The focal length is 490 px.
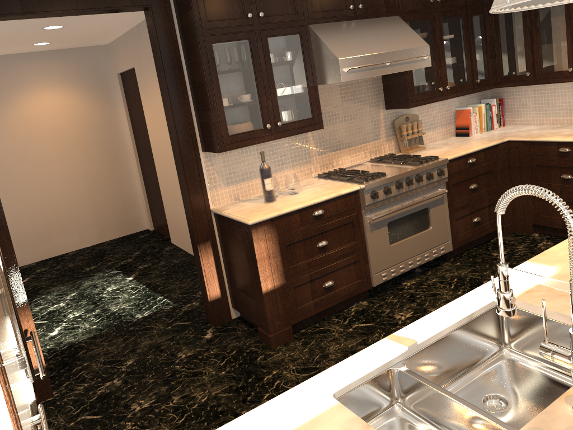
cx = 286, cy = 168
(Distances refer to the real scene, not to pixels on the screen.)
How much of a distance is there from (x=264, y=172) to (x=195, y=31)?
1.06 metres

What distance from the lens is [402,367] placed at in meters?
1.46

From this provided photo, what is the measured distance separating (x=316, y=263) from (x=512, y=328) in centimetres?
188

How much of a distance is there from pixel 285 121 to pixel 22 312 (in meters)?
2.14

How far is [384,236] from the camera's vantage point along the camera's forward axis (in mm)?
3812

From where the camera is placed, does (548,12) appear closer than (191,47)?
No

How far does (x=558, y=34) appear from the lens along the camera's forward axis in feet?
14.1

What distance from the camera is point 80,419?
2917 millimetres

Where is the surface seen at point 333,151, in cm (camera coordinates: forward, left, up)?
(427, -41, 15)

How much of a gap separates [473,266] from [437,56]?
6.09 feet

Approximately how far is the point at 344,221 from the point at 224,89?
128 cm

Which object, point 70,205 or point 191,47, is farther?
point 70,205

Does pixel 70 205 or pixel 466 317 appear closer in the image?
pixel 466 317

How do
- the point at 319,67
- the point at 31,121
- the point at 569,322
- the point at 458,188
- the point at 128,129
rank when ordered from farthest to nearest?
the point at 128,129, the point at 31,121, the point at 458,188, the point at 319,67, the point at 569,322

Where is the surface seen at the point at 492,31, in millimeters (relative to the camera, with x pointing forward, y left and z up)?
(4797, -1997, 1326)

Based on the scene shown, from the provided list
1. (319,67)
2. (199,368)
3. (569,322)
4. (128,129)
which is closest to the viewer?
(569,322)

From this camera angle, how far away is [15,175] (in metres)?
6.13

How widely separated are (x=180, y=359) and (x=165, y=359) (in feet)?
0.37

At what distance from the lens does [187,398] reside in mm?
2947

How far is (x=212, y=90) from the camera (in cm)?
333

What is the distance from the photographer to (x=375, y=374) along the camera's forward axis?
1436 mm

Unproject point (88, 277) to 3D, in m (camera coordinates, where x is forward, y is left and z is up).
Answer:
(5.38, 2.16, -1.19)

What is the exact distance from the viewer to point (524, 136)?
4464mm
